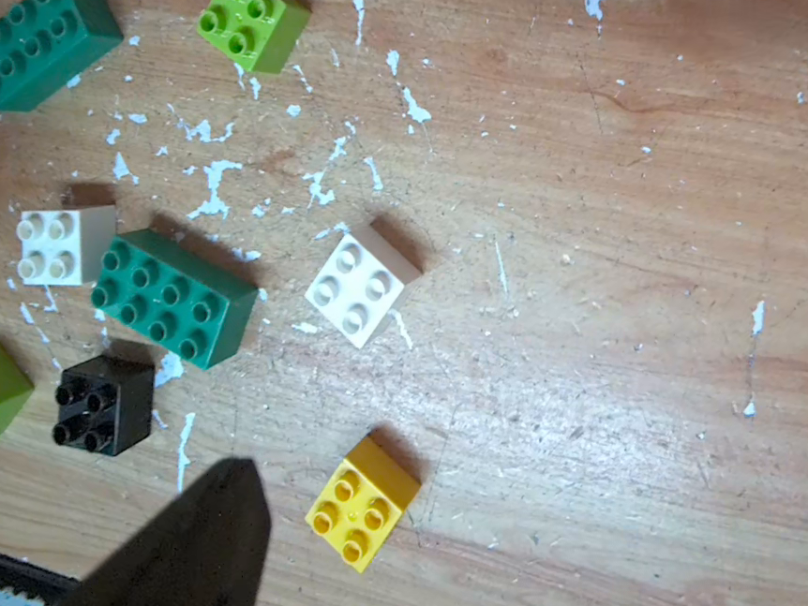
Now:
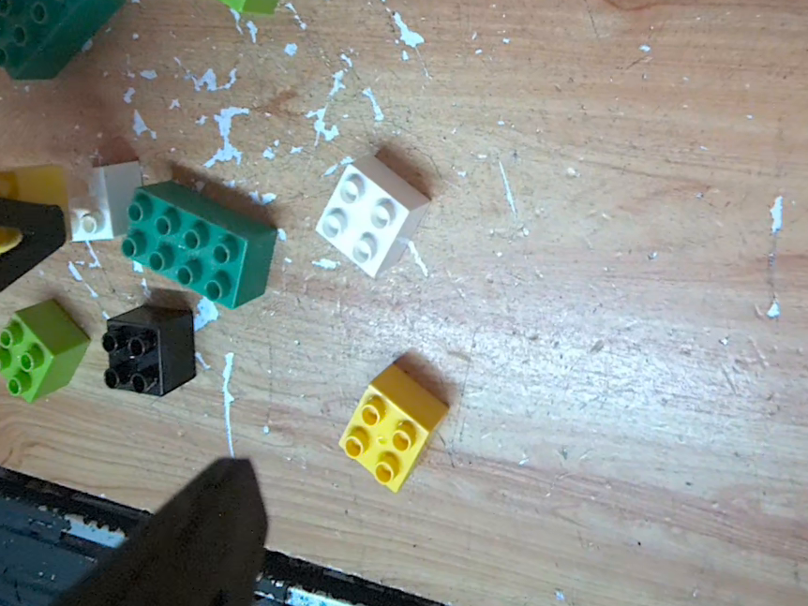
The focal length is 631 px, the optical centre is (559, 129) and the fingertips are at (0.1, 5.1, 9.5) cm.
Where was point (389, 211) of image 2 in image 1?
[384, 283]
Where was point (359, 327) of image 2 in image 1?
[335, 396]
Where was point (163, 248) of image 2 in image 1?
[136, 300]
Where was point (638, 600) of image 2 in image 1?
out of view
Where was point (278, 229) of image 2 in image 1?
[260, 289]
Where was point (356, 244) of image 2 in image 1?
[347, 315]
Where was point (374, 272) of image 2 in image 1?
[360, 342]
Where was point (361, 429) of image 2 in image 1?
[331, 504]
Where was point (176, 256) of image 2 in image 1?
[150, 309]
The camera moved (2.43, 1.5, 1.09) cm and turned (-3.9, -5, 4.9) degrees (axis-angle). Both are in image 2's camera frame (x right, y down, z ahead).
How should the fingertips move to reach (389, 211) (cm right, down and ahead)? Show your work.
Match in image 1: (384, 283)
Lens distortion: small
With the camera's turn undone = (384, 283) rotated by (3.9, 5, -4.9) degrees = (456, 247)
Parallax in x = 456 - 389 = 67 px
Pixels from centre = 456 - 559 = -103 px
Depth = (focal length * move right - pixels from centre * move ahead) / parallax = (631 * 2.43 - (-103) * 1.09) / 67 = (1533.33 - (-112.27)) / 67 = 1645.6 / 67 = 24.6 cm
Right of the camera: about -6.6 cm
Down from the camera: about 3.0 cm
From the fingertips = (right, down, depth) - fingertips = (-6.6, 3.0, 24.6) - (0.1, 5.1, 9.5) = (-6.7, -2.1, 15.1) cm
Is that point where the fingertips would close? no
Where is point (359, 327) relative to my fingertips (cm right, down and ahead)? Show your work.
Match in image 1: (335, 396)
Lens distortion: small
With the camera's turn undone = (335, 396) rotated by (3.9, 5, -4.9) degrees = (421, 356)
Parallax in x = 421 - 359 = 62 px
Pixels from centre = 421 - 559 = -138 px
Depth = (focal length * move right - pixels from centre * move ahead) / parallax = (631 * 2.43 - (-138) * 1.09) / 62 = (1533.33 - (-150.42)) / 62 = 1683.75 / 62 = 27.2 cm
Right of the camera: about -8.6 cm
Down from the camera: about 7.9 cm
From the fingertips = (right, down, depth) - fingertips = (-8.6, 7.9, 27.2) - (0.1, 5.1, 9.5) = (-8.7, 2.8, 17.7) cm
Is that point where the fingertips would close? no
